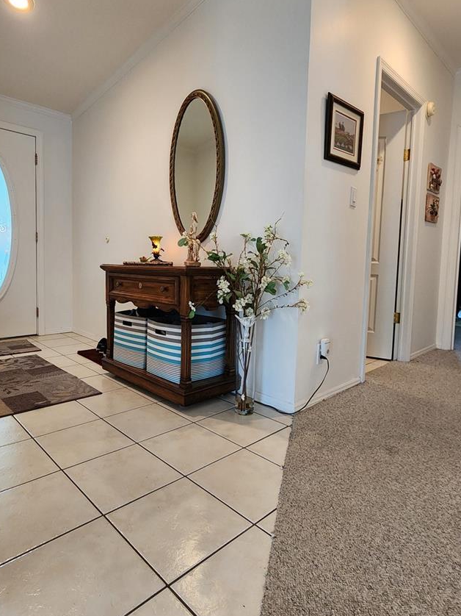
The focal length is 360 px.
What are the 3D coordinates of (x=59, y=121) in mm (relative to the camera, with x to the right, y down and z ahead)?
(-1976, -2149, 3865)

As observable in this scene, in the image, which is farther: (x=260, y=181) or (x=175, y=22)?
(x=175, y=22)

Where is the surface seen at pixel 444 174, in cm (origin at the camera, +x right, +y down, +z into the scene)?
(201, -128, 348)

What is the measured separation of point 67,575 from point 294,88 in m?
2.15

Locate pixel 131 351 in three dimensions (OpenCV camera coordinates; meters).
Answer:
(-0.65, 0.27, 2.29)

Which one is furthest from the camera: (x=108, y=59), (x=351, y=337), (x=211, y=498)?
(x=108, y=59)

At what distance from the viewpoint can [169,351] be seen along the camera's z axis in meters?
2.02

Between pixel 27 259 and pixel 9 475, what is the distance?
9.94 feet

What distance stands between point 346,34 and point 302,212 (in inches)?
43.5

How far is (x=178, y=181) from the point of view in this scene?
2501 millimetres

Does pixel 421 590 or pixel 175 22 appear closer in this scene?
pixel 421 590

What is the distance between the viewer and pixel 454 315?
12.0 ft

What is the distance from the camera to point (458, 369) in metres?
3.01

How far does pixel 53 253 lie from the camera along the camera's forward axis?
396cm

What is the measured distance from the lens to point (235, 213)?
2.14 meters

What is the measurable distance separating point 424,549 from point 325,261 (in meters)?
1.36

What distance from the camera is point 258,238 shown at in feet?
6.22

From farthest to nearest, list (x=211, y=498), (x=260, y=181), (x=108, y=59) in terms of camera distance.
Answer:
(x=108, y=59)
(x=260, y=181)
(x=211, y=498)

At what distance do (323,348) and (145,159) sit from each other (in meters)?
2.03

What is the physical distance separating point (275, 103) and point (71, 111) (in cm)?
303

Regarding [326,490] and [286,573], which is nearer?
[286,573]

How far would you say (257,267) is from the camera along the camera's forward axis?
1.90 metres

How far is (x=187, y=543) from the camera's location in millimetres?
1050
